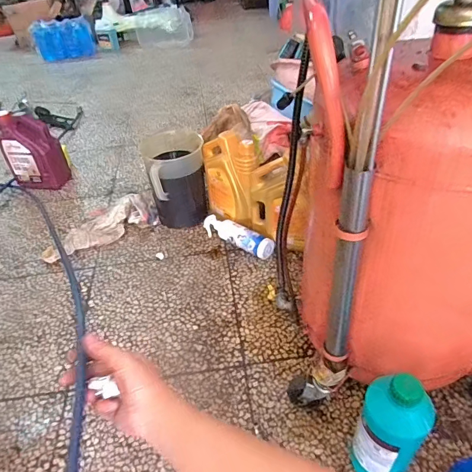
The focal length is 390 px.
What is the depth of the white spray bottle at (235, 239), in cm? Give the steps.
Endpoints: (203, 221), (274, 251)
Physical span ≈ 23.3 cm
Apparent span = √((274 − 203)² + (251 − 221)²) = 77 px
Distance from the camera = focal length × physical span ÷ apparent span = 390 × 23.3 ÷ 77 = 118.0 cm
